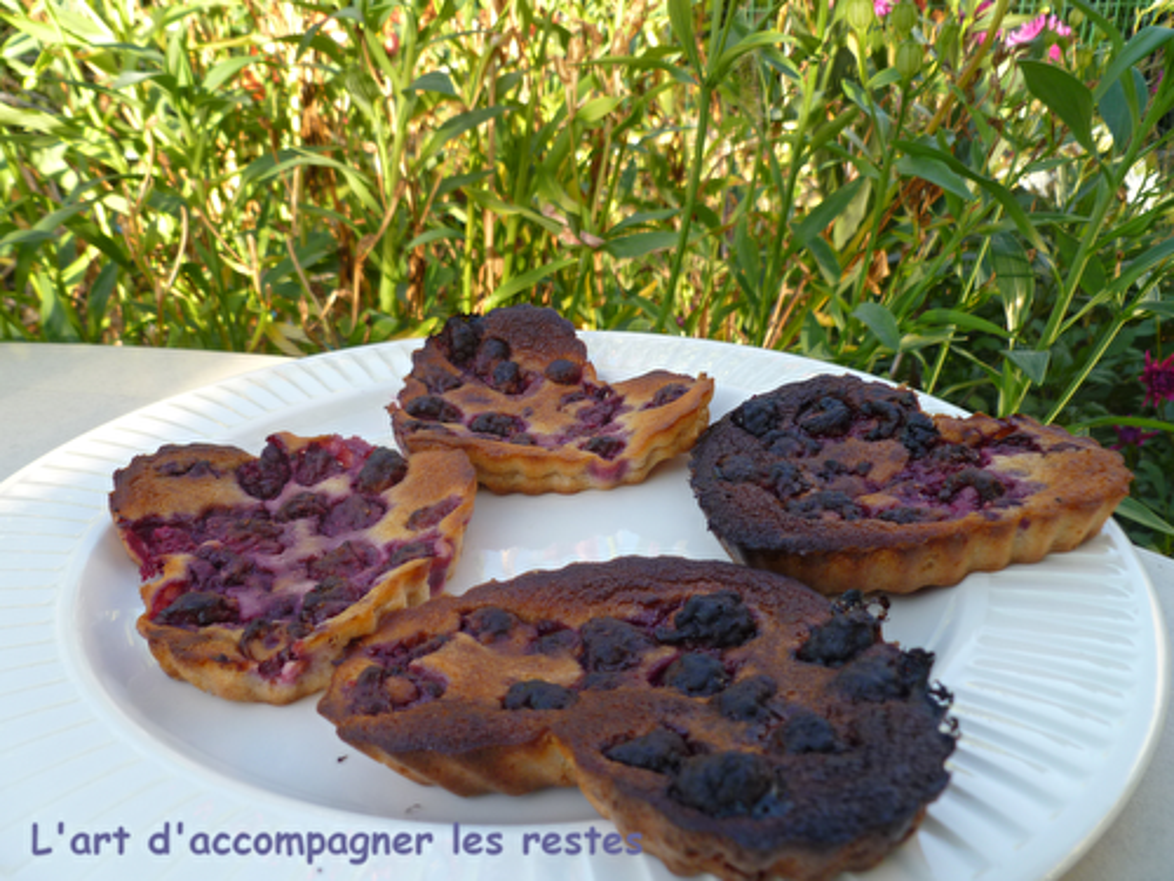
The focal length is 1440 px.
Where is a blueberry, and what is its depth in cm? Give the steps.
Position in the image: (724, 783)
Endpoints: (670, 788), (778, 781)
Span in the image = sqrt((778 - 670)^2 + (788 - 781)^2) = 108 px
Real span ≈ 1.8 cm
Distance from the camera = focal length * real span / span in the image = 1440 * 1.8 / 108 = 24.0 cm
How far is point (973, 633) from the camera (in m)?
0.29
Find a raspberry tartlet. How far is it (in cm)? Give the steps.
Position in the image: (893, 489)
Endpoints: (691, 480), (1123, 494)
Span in the image = sqrt((1123 - 691)^2 + (494 - 480)^2) = 432 px
Real span ≈ 9.7 cm
Distance from the camera = focal length * real span / span in the image = 1440 * 9.7 / 432 = 32.3 cm
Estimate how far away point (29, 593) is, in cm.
31.2
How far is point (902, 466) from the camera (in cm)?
33.3
